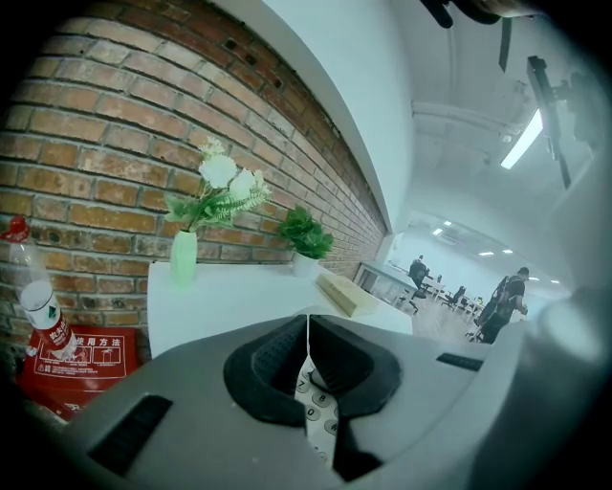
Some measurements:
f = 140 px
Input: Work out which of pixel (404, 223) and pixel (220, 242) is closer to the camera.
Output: pixel (220, 242)
